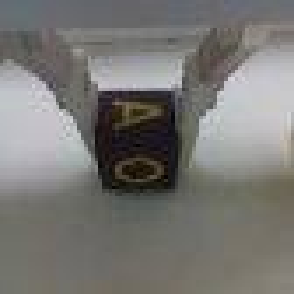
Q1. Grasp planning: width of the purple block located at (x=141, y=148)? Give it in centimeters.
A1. About 3.4 cm.

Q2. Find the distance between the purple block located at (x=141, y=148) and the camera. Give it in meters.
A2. About 0.158 m.

